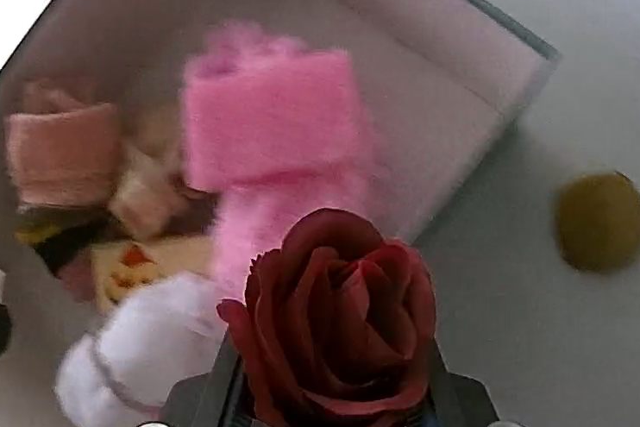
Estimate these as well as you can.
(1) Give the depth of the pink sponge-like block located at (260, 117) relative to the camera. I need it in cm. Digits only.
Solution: 18.8
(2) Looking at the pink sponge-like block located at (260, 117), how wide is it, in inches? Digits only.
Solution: 2.6
